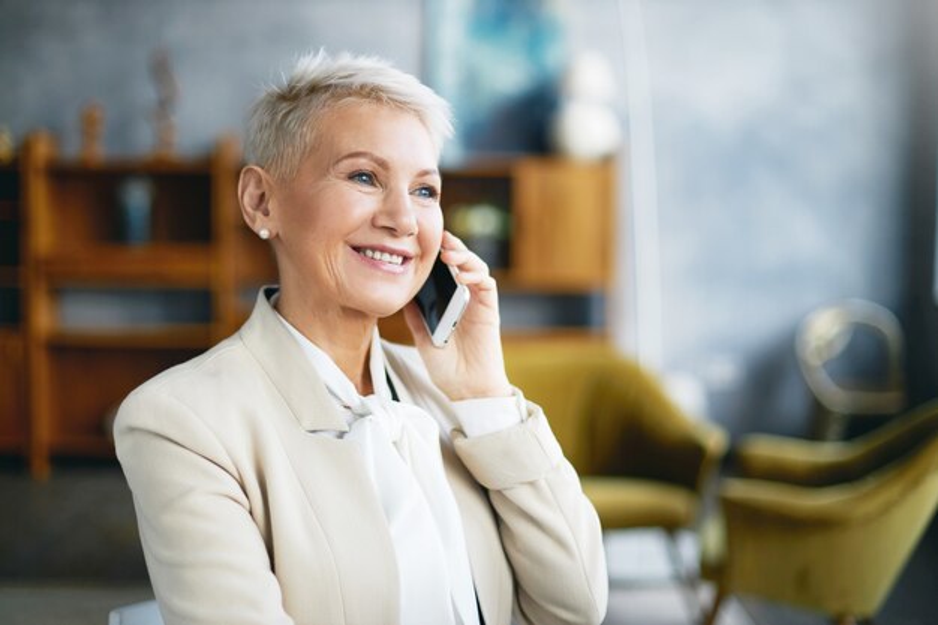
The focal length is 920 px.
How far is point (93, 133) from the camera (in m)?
4.395
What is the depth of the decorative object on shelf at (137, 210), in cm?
436.7
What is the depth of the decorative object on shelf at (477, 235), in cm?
433.2
